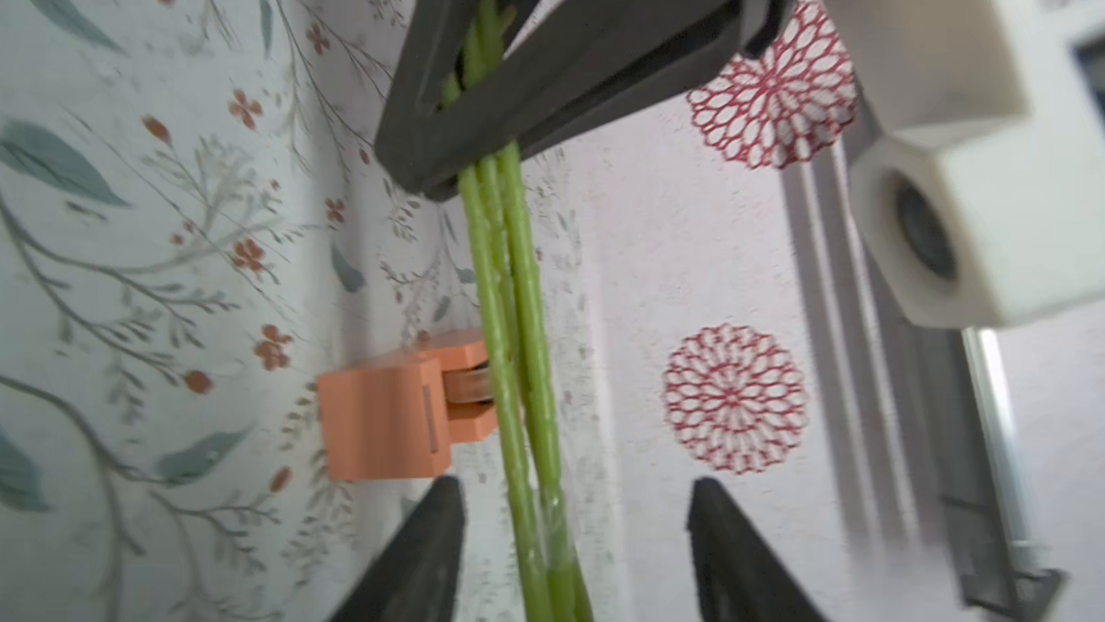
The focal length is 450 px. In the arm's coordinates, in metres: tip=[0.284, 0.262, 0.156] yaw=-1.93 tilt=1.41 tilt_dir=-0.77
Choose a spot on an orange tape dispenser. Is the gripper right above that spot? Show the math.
Orange tape dispenser: pixel (386, 412)
Going straight down, the gripper lands at: (149, 535)
Offset right in the image ≈ 0.045 m
Offset up in the image ≈ 0.046 m
Image right, in the arm's axes = (cos(yaw), sin(yaw)) = (cos(-1.93), sin(-1.93)) = (-0.352, -0.936)
Image up, in the arm's axes = (-sin(yaw), cos(yaw)) = (0.936, -0.352)
Move = offset right × image right + offset up × image up = 0.045 × (-0.352, -0.936) + 0.046 × (0.936, -0.352) = (0.027, -0.058) m
Goal = tip + move = (0.284, 0.262) + (0.027, -0.058) = (0.311, 0.204) m
Distance to move = √(0.027² + (-0.058)²) = 0.064 m
Lined up (within 0.02 m)? 0.064 ≥ 0.02, so no
